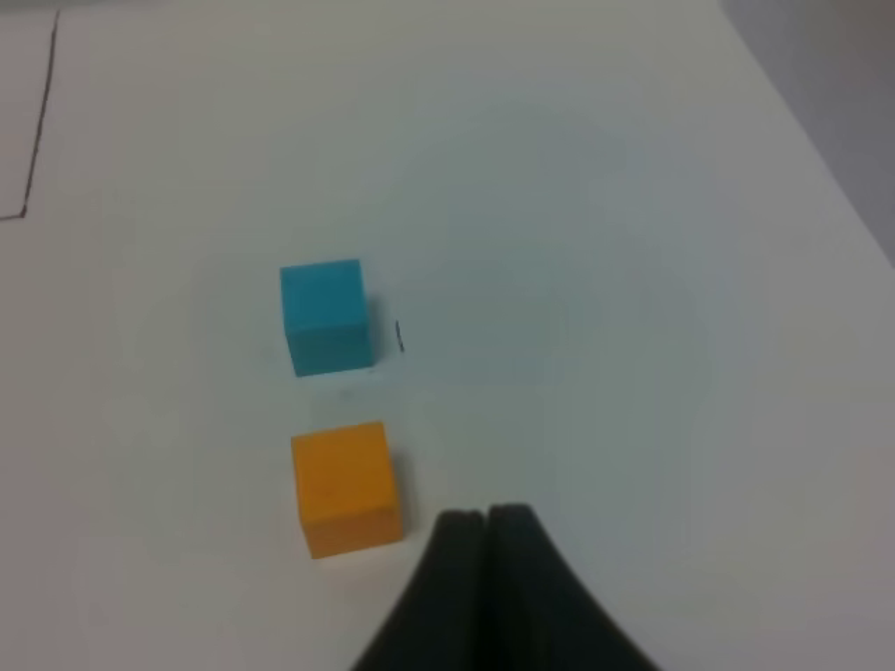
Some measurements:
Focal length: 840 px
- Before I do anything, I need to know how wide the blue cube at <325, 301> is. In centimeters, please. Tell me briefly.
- Edge to edge, the blue cube at <325, 301> spans 4.0 cm.
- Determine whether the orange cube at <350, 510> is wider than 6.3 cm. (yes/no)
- No
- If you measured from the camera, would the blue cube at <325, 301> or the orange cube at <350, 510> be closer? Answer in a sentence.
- Depth-wise, of the blue cube at <325, 301> and the orange cube at <350, 510>, the nearer is the orange cube.
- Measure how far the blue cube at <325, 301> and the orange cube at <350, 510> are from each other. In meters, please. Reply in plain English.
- Straight-line distance, the blue cube at <325, 301> to the orange cube at <350, 510>: 0.111 m.
